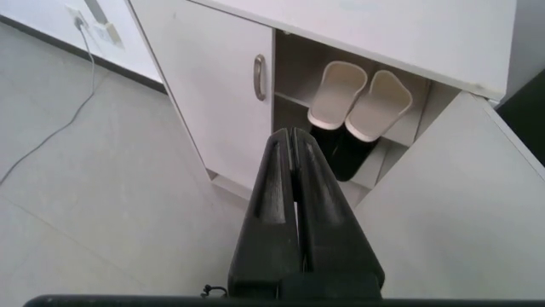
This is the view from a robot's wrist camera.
**Find how much deeper point (98,159) is than point (344,64) in this image.**
0.614 meters behind.

**Next: depth of point (133,182) minus depth of point (131,292).**
Something like 0.191 meters.

**What is the depth value of point (150,182)?**
1.168 meters, roughly.

**How far from the camera would you say point (110,122) is?**
1.339 meters, roughly.

**If I'm looking through this camera, how far away is point (88,119)?**
That's 1.361 meters.

**How far apart, point to point, are point (88,119) and point (131,292)?**
approx 0.856 meters

